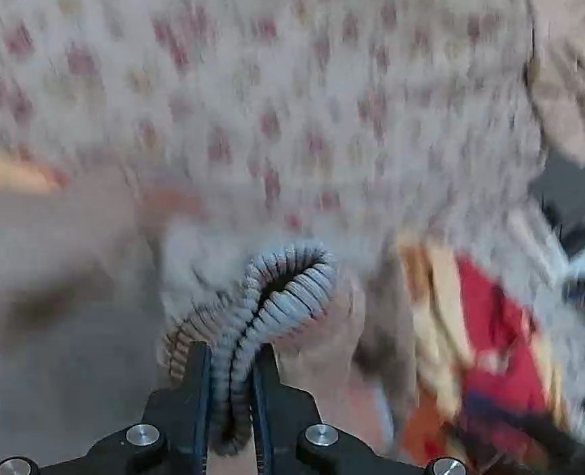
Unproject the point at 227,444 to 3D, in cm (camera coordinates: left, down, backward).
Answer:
(1.8, 6.1, -11.2)

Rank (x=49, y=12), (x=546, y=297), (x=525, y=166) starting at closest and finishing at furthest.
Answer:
1. (x=49, y=12)
2. (x=546, y=297)
3. (x=525, y=166)

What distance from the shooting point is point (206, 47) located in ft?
1.19

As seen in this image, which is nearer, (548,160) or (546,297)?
(546,297)

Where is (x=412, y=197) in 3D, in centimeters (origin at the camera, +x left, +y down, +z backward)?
(-16.3, -5.4, -54.7)

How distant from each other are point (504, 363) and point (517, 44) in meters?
0.47

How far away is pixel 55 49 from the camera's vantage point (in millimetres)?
288

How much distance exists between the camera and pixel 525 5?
526mm

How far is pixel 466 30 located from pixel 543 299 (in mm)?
409

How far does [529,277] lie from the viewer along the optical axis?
59.2cm

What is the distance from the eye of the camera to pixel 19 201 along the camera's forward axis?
268mm

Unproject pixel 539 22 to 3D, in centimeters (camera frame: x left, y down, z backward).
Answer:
(-43.5, -36.4, -55.5)

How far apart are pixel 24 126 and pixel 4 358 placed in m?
0.22

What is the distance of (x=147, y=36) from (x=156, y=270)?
0.690 feet

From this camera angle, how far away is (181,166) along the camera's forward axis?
0.38 metres

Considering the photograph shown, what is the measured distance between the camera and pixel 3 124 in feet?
0.93

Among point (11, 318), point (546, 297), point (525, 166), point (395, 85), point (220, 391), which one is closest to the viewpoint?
point (220, 391)

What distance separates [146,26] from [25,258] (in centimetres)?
23.2

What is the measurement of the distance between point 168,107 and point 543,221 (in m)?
0.76

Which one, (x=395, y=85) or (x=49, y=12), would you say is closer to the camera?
(x=49, y=12)

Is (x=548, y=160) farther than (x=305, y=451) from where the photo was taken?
Yes

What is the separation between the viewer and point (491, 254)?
0.58 metres

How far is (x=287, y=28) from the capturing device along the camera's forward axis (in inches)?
15.81
